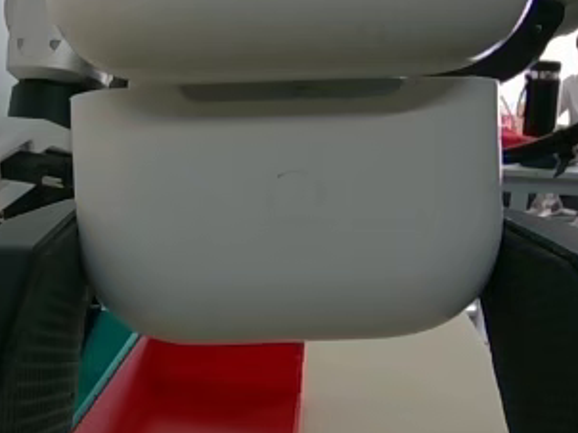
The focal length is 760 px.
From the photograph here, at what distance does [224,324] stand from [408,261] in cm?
2.2

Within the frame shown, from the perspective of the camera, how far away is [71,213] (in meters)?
0.092

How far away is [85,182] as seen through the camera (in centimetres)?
8.8

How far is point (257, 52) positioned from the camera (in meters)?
0.076

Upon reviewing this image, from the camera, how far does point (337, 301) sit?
8.7 cm

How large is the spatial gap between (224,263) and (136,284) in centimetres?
1.1

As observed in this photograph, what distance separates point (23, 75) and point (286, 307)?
0.274 meters

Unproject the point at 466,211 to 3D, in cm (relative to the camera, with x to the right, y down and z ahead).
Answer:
(2.0, -0.1, 8.7)

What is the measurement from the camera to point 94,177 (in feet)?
0.284

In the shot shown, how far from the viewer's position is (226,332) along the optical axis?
0.089 m

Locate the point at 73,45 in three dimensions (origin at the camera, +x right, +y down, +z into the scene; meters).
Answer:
(-0.023, -0.018, 0.077)

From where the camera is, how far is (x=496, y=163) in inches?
3.54

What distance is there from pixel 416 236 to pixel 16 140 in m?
0.228

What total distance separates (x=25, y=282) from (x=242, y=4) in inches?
1.37

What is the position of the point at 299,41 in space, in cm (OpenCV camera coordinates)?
(0.1, -1.8, 7.6)

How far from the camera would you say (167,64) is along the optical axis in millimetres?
77

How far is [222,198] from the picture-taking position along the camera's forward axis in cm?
8.5
